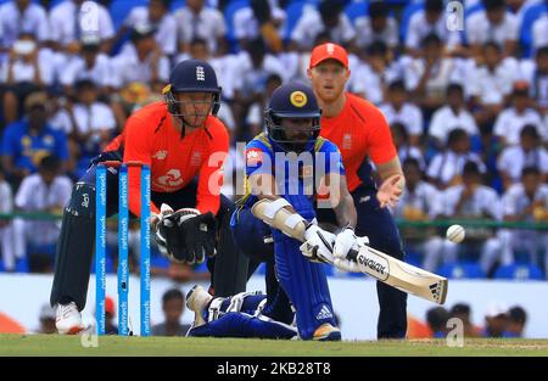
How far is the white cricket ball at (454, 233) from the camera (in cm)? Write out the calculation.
Edge pixels: (446, 233), (465, 233)
Real size ≈ 13.6 cm
Apparent size = 465 − 446 = 19 px
Focal length ≈ 1450 px
Depth = focal length × real size ÷ apparent size = 1450 × 13.6 ÷ 19 = 1037.9 cm
